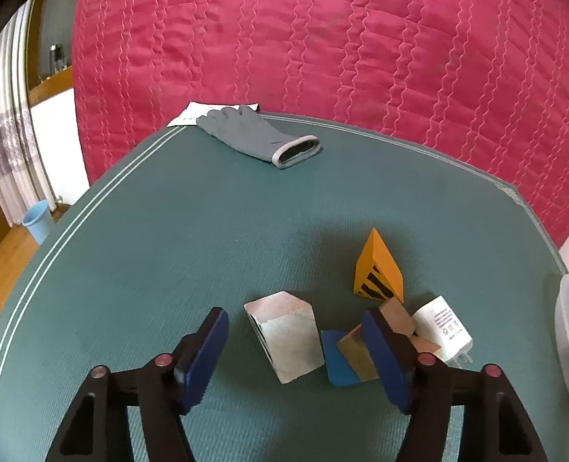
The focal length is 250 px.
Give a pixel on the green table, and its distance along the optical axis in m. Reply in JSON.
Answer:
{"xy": [175, 245], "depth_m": 0.186}

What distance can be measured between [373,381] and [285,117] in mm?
427

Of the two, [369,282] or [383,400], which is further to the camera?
[369,282]

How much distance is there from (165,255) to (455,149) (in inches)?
22.01

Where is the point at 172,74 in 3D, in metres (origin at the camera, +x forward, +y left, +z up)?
(0.403, 0.240, 0.334)

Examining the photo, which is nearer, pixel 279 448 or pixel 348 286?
pixel 279 448

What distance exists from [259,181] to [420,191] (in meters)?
0.209

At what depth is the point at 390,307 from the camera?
5.42 inches

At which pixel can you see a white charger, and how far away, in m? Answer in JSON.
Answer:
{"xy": [444, 324], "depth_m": 0.128}

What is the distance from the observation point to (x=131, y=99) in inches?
17.16

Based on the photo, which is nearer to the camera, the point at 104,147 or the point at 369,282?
the point at 369,282

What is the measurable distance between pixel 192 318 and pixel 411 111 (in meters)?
0.495

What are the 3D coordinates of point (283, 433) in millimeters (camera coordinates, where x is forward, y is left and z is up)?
(97, 2, -107)

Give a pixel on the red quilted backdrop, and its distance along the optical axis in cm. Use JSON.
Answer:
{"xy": [334, 46], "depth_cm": 34.5}

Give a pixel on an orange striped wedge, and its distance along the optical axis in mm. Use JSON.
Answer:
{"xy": [377, 273], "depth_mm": 145}

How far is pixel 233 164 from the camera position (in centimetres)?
28.0

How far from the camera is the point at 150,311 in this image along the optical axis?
14.2 centimetres

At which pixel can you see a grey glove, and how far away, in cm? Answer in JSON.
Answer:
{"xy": [255, 134], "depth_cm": 30.6}

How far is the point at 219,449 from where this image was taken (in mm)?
86

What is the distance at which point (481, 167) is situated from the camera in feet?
1.382

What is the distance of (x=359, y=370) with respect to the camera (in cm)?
11.1

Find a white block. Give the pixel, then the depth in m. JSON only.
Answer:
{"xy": [285, 334], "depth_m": 0.118}

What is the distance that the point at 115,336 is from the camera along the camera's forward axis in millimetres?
124
